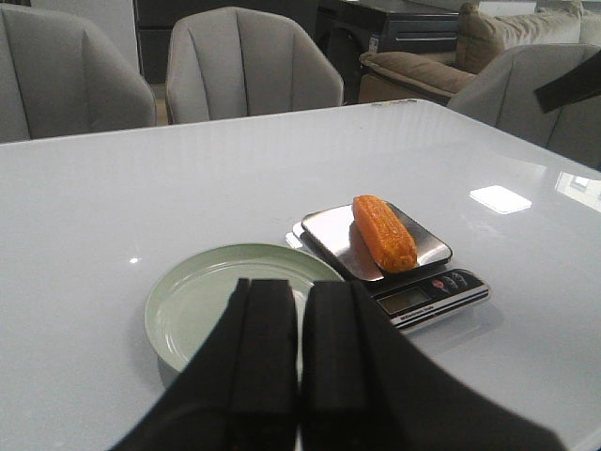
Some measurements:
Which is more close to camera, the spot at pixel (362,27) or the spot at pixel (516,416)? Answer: the spot at pixel (516,416)
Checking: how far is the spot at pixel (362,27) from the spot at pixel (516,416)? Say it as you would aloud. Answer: two hundred thirty centimetres
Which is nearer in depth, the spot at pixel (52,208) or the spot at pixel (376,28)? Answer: the spot at pixel (52,208)
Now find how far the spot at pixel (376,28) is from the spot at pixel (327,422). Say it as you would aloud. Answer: two hundred twenty centimetres
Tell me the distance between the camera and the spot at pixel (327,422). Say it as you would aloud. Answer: eight centimetres
